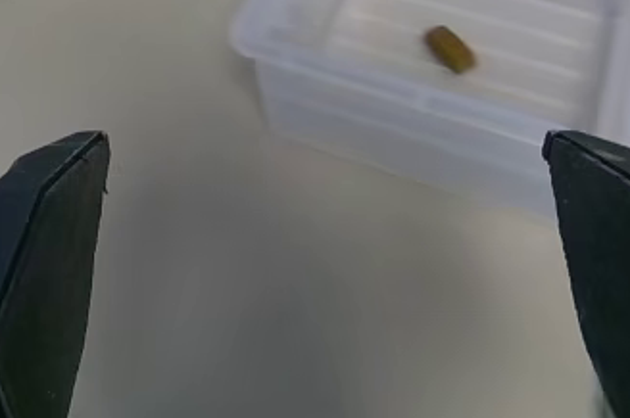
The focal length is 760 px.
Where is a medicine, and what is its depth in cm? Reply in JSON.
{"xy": [446, 48], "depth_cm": 23.6}
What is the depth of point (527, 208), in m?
0.206
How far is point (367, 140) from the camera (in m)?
0.218
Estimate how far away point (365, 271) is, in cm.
19.9
